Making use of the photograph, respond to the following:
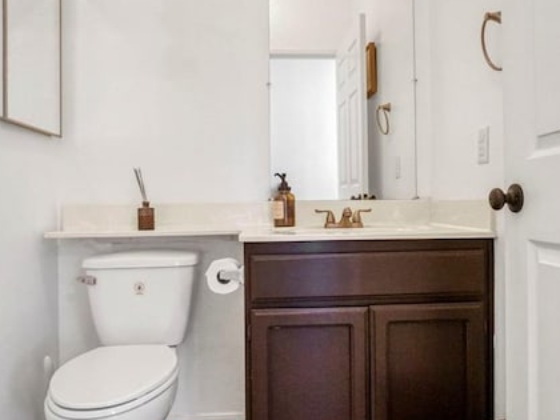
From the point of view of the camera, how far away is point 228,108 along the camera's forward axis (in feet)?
6.06

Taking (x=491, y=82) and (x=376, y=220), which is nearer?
(x=491, y=82)

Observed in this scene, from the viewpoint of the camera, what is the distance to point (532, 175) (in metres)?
0.82

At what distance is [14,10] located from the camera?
1.46 meters

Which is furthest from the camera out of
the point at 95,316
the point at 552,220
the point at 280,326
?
the point at 95,316

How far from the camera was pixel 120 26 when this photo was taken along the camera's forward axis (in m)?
1.82

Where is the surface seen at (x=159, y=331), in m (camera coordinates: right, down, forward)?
(-0.44, 0.44, 1.63)

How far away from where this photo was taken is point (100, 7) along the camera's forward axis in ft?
5.94

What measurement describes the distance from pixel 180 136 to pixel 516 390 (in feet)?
4.84

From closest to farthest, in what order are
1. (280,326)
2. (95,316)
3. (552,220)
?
1. (552,220)
2. (280,326)
3. (95,316)

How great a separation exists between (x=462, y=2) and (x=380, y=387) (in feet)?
4.42

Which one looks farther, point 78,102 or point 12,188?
point 78,102

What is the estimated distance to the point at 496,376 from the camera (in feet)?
4.37

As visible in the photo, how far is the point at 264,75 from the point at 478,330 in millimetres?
1260

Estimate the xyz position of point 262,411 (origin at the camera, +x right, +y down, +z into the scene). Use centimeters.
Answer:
(-5, 60, 132)

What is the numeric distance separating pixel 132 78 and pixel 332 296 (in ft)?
3.98

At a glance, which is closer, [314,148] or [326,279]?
[326,279]

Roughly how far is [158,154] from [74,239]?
48 cm

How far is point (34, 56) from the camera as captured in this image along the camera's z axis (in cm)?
157

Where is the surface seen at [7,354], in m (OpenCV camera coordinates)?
(-0.86, 0.46, 1.45)

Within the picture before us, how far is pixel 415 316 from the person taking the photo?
1331 mm

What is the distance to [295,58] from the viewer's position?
73.0 inches

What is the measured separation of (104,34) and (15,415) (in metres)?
1.44
